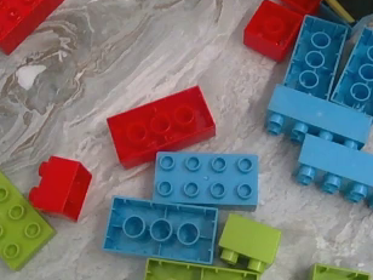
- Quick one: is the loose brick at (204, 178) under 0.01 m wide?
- no
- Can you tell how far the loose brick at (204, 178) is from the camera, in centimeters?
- around 29.0 cm
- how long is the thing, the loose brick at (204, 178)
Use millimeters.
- around 63 mm
